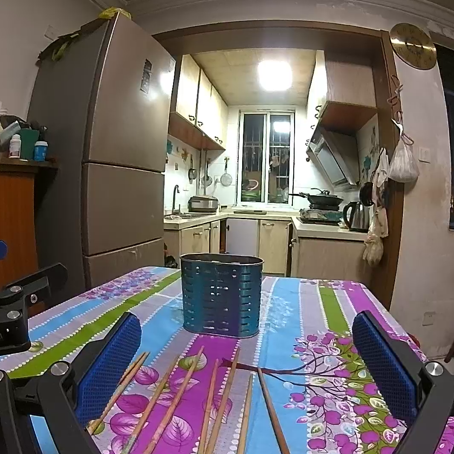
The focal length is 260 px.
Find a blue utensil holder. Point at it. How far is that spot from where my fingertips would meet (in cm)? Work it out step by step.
Where the fingertips would meet: at (246, 308), depth ≈ 12.9 cm
Blue utensil holder: at (220, 285), depth ≈ 44.4 cm
Forward = object depth − fingertip depth = 44.4 − 12.9 = 31.5 cm
Right of the fingertips ≈ -4.2 cm
Down from the fingertips ≈ 4.7 cm
Total distance = √(forward² + right² + down²) = √(31.5² + (-4.2)² + 4.7²) = 32.1 cm
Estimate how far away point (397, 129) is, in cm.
120.1
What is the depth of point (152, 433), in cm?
21.2
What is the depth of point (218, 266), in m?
0.44
